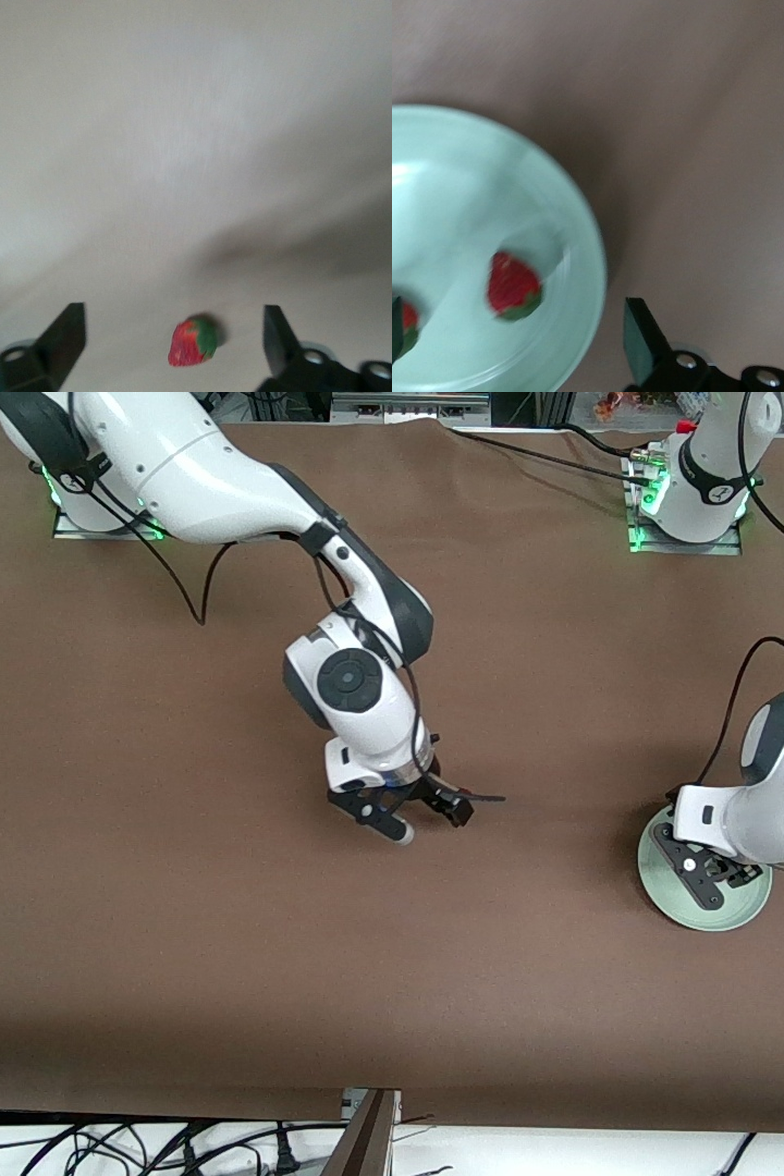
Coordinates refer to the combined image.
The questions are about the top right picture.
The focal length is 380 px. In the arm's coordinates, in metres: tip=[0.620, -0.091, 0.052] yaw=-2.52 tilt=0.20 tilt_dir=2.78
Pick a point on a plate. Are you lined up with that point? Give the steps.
Plate: pixel (420, 190)
Spot straight below the gripper: (510, 250)
Offset right in the image ≈ -0.047 m
Offset up in the image ≈ 0.037 m
Image right, in the arm's axes = (cos(yaw), sin(yaw)) = (cos(-2.52), sin(-2.52)) = (-0.813, -0.582)
Image up, in the arm's axes = (-sin(yaw), cos(yaw)) = (0.582, -0.813)
Move = offset right × image right + offset up × image up = -0.047 × (-0.813, -0.582) + 0.037 × (0.582, -0.813) = (0.060, -0.003) m
Goal = tip + move = (0.620, -0.091) + (0.060, -0.003) = (0.680, -0.094) m
Length of the move = √(0.060² + (-0.003)²) = 0.060 m
Lined up (within 0.02 m)? 0.060 ≥ 0.02, so no
